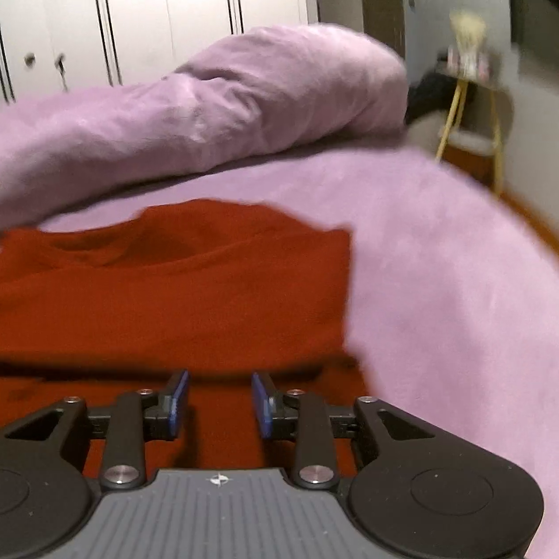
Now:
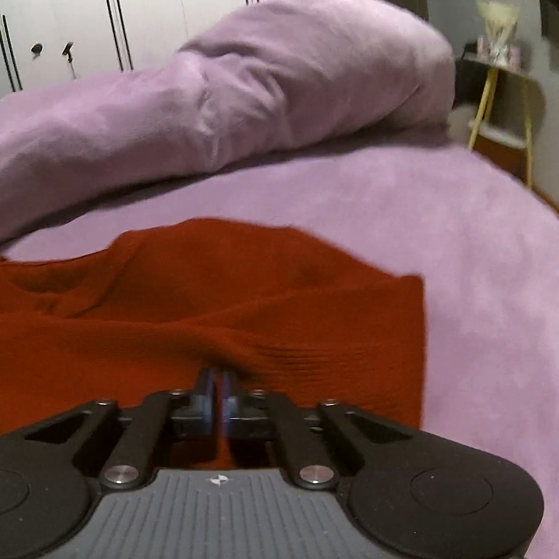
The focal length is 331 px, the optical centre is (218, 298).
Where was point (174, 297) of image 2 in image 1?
[182, 247]
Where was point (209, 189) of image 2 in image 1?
[200, 184]
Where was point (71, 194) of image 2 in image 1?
[89, 187]
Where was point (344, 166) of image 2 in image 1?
[305, 167]
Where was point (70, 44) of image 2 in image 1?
[62, 57]
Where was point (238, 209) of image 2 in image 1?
[223, 197]
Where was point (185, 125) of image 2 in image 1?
[182, 135]
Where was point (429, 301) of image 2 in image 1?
[359, 248]
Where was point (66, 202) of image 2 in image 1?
[85, 193]
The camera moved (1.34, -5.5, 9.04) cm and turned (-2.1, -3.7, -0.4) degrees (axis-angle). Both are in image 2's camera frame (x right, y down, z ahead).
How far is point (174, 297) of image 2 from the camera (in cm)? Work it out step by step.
Same point in image 1: (182, 247)
Lens distortion: small
Corrected for the turn = (182, 247) rotated by (2.1, 3.7, 0.4) degrees = (204, 235)
Shift in y = 235 - 297 = -62 px
Pixels from centre = 235 - 298 = -63 px
Depth = (focal length × move down - pixels from centre × move ahead) / shift = (331 × (-5.5) - (-63) × 9.04) / (-62) = (-1820.5 - (-569.52)) / (-62) = -1250.98 / (-62) = 20.2 cm
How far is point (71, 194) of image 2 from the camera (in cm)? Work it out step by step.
Same point in image 1: (89, 187)
Lens distortion: too large to triangulate
Depth ≈ 32.8 cm
